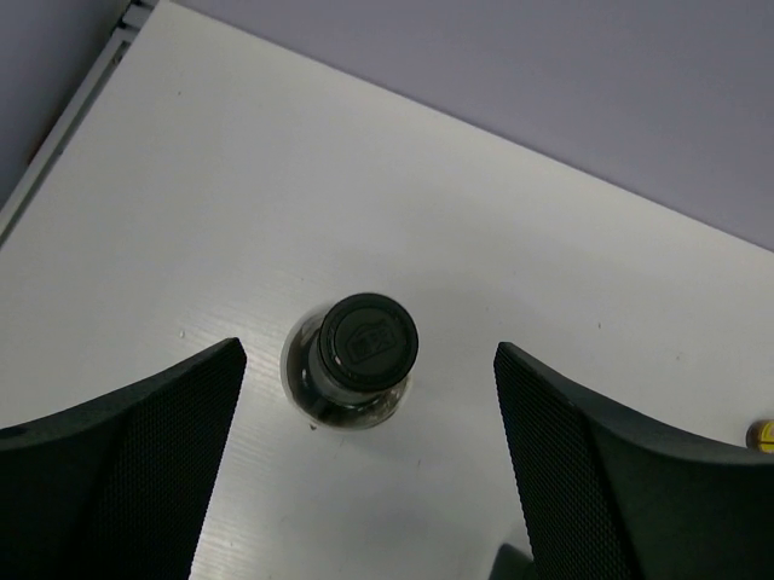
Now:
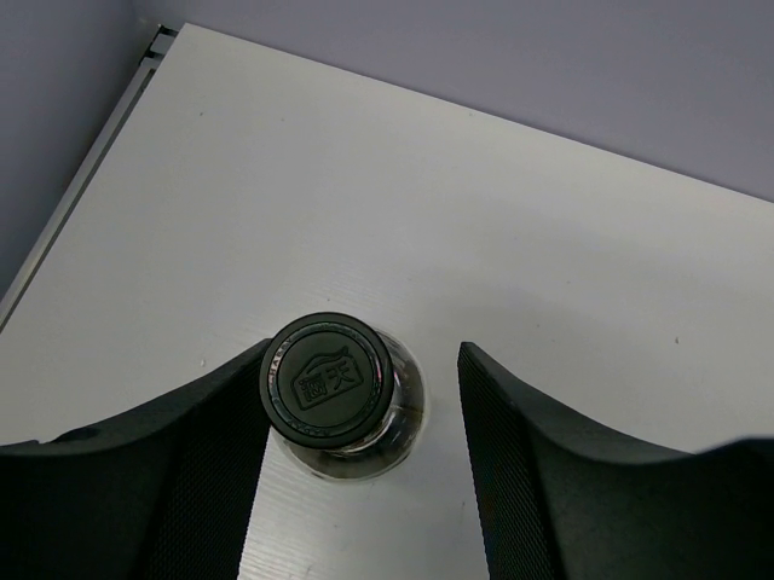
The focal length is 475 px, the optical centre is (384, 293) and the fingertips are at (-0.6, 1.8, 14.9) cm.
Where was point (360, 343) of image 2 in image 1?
[395, 316]
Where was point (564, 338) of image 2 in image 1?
[508, 321]
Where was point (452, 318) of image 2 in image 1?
[413, 299]
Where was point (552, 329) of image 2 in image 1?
[498, 312]
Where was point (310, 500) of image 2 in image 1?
[289, 457]
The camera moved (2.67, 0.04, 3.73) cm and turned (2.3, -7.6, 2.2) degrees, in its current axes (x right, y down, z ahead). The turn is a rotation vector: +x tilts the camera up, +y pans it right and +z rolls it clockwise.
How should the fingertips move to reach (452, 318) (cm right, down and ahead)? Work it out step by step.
Same point in image 1: (413, 299)
Lens distortion: small
Without the rotation = (413, 299) rotated by (-2.3, 7.6, -2.2) degrees = (478, 316)
Disparity in x = 478 - 452 = 26 px
Pixels from centre = 478 - 384 = 94 px
Depth = (focal length * move right - pixels from centre * move ahead) / disparity = (475 * 2.67 - 94 * 3.73) / 26 = (1268.25 - 350.62) / 26 = 917.63 / 26 = 35.3 cm
Right of the camera = (x - centre x) * depth / focal length = (452 - 384) * 35.3 / 475 = 5.1 cm
Down from the camera = (y - centre y) * depth / focal length = (318 - 293) * 35.3 / 475 = 1.9 cm
From the fingertips = (right, down, depth) - fingertips = (5.1, 1.9, 35.3) - (-0.6, 1.8, 14.9) = (5.7, 0.1, 20.4) cm
Is that point where the fingertips would close? no
